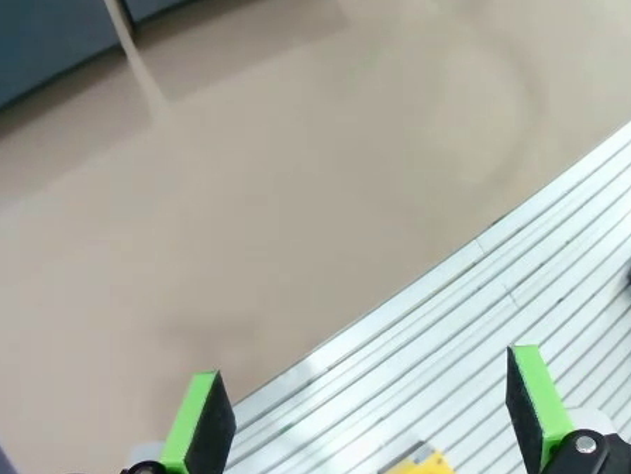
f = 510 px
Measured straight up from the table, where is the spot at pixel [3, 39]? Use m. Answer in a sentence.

The spot at pixel [3, 39] is 0.078 m above the table.

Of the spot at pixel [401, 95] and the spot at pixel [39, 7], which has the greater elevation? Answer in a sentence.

The one that's higher is the spot at pixel [39, 7].

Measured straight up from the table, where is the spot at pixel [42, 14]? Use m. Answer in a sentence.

The spot at pixel [42, 14] is 0.079 m above the table.

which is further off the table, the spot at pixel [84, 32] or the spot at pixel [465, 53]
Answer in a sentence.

Of the spot at pixel [84, 32] and the spot at pixel [465, 53], the spot at pixel [84, 32] is higher.

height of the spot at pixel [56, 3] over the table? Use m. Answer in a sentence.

Measured up from the table, the spot at pixel [56, 3] is at 0.080 m.

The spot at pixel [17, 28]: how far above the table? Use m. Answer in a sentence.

The spot at pixel [17, 28] is 0.079 m above the table.

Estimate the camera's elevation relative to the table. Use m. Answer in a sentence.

The camera is 0.477 m above the table.

